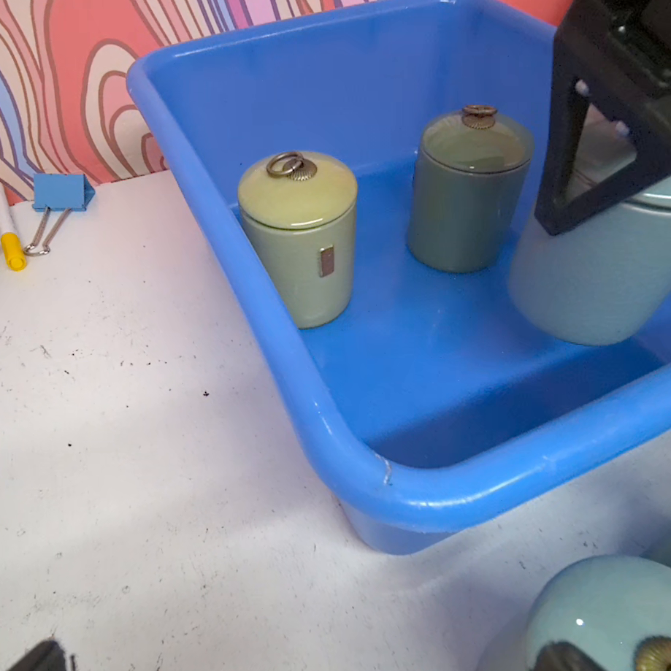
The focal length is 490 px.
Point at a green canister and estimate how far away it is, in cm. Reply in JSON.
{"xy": [474, 146], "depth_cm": 33.8}
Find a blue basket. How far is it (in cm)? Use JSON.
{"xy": [450, 410], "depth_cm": 31.9}
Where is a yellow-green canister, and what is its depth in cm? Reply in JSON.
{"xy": [294, 188], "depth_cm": 30.4}
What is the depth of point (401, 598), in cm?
25.4
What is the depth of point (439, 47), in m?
0.444
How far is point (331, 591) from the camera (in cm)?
25.7
